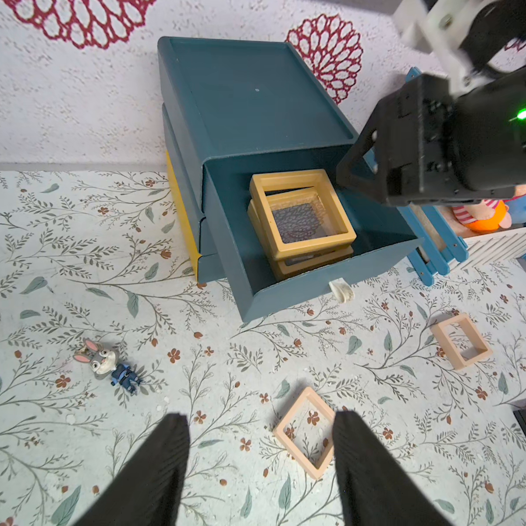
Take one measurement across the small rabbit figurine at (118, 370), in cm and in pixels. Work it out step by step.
Physical size ~ 7.6 cm
Edge pixels: (81, 352), (141, 382)
Size in the image = sqrt((141 - 81)**2 + (382 - 352)**2) = 67 px
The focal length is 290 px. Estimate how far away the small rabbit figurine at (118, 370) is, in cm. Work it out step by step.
Distance = focal length * physical size / size in the image = 290 * 7.6 / 67 = 32.9 cm
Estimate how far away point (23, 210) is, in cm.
44.5
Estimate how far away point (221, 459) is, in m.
0.34
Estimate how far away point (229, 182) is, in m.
0.30
